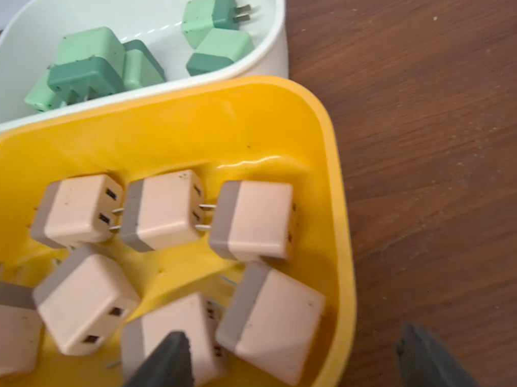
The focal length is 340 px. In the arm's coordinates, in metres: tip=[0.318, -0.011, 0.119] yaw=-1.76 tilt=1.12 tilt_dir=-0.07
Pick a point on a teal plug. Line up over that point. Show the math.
Teal plug: pixel (213, 11)
Where the gripper would land: (309, 369)
Offset right in the picture ≈ -0.081 m
Offset up in the picture ≈ 0.264 m
Picture right, in the arm's axes = (cos(yaw), sin(yaw)) = (cos(-1.76), sin(-1.76)) = (-0.188, -0.982)
Picture up, in the arm's axes = (-sin(yaw), cos(yaw)) = (0.982, -0.188)
Move = offset right × picture right + offset up × picture up = -0.081 × (-0.188, -0.982) + 0.264 × (0.982, -0.188) = (0.274, 0.030) m
New position = tip + move = (0.318, -0.011) + (0.274, 0.030) = (0.592, 0.019) m
Distance to move = √(0.274² + 0.030²) = 0.276 m
Lined up already (within 0.02 m)? 0.276 ≥ 0.02, so no
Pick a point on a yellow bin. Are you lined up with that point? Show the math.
Yellow bin: pixel (247, 127)
Where the gripper would land: (309, 369)
Offset right in the picture ≈ -0.039 m
Offset up in the picture ≈ 0.128 m
Picture right, in the arm's axes = (cos(yaw), sin(yaw)) = (cos(-1.76), sin(-1.76)) = (-0.188, -0.982)
Picture up, in the arm's axes = (-sin(yaw), cos(yaw)) = (0.982, -0.188)
Move = offset right × picture right + offset up × picture up = -0.039 × (-0.188, -0.982) + 0.128 × (0.982, -0.188) = (0.133, 0.014) m
New position = tip + move = (0.318, -0.011) + (0.133, 0.014) = (0.451, 0.003) m
Distance to move = √(0.133² + 0.014²) = 0.134 m
Lined up (within 0.02 m)? 0.134 ≥ 0.02, so no
